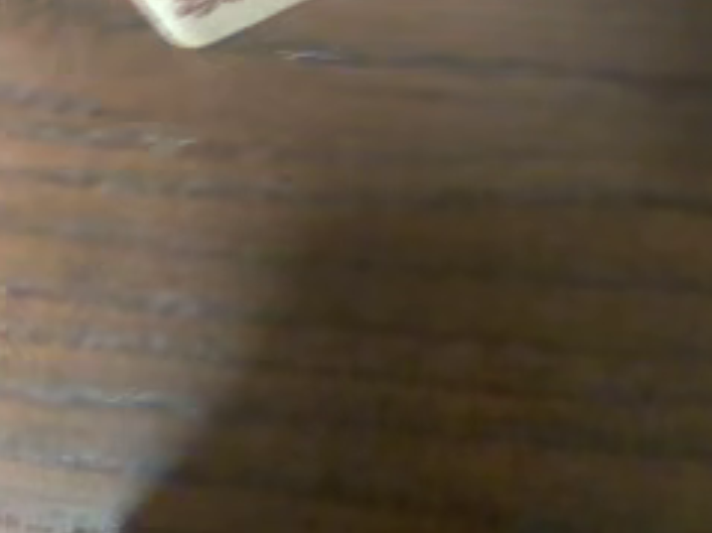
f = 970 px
What distance separates point (x=576, y=251) from the camera?

Looks like 10.0 cm.

Need depth of point (x=218, y=111) from the camera.

Roughly 10.3 cm.

How far away does point (x=111, y=13) sit from the point where this was shot?

Point (x=111, y=13) sits about 10.5 cm away.

